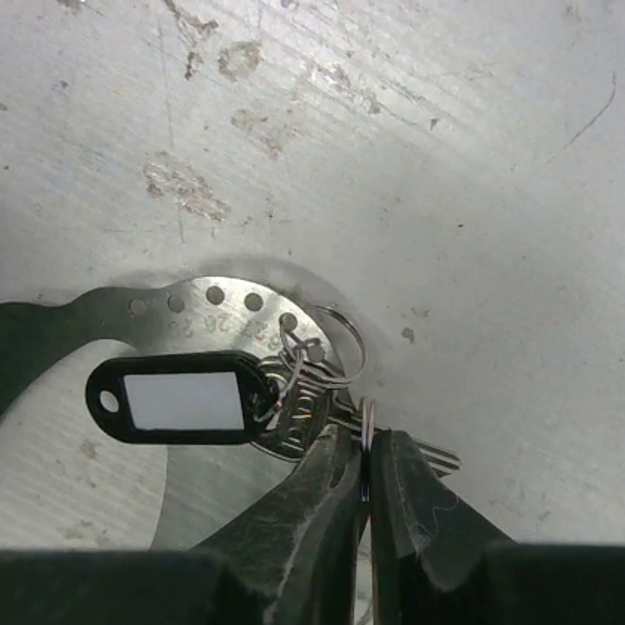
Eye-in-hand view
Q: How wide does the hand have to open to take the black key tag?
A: roughly 2.3 cm
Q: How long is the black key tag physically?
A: roughly 4.7 cm
